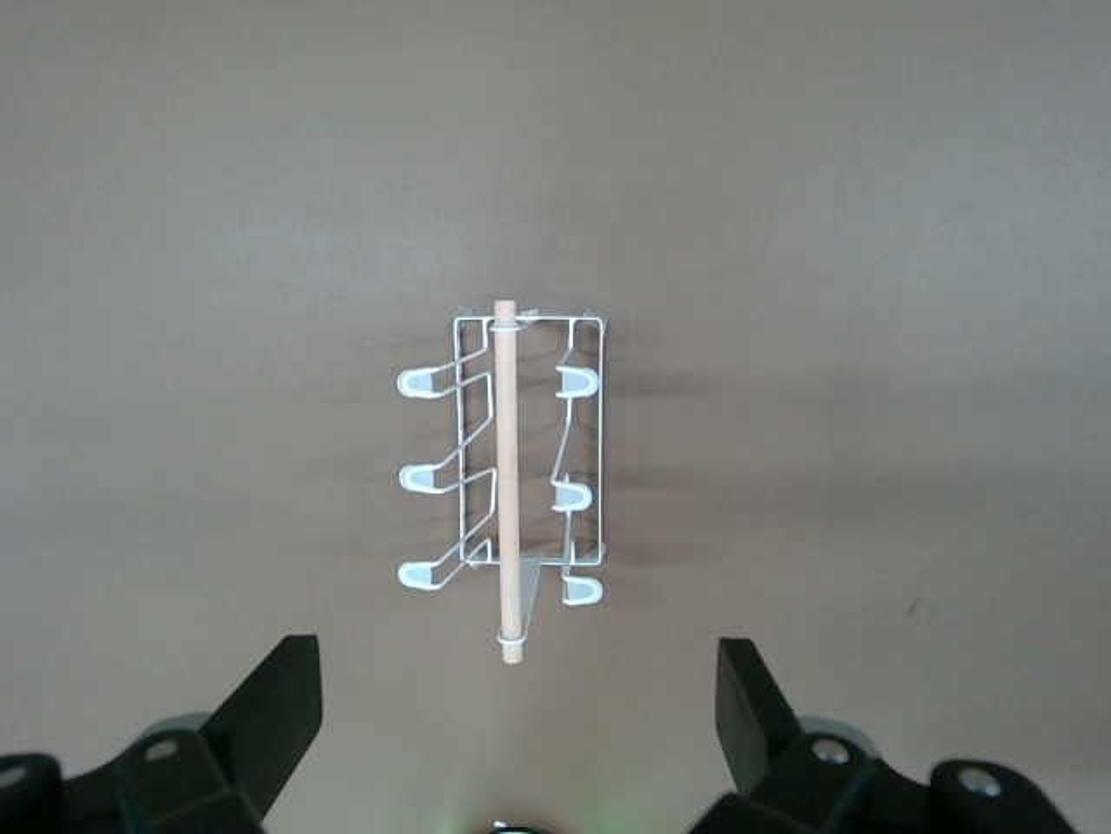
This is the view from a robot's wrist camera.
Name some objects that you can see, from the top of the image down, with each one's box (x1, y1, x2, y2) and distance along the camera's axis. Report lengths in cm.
- wooden dowel: [495, 301, 523, 664]; 43.2 cm
- white wire rack: [398, 309, 608, 646]; 44.8 cm

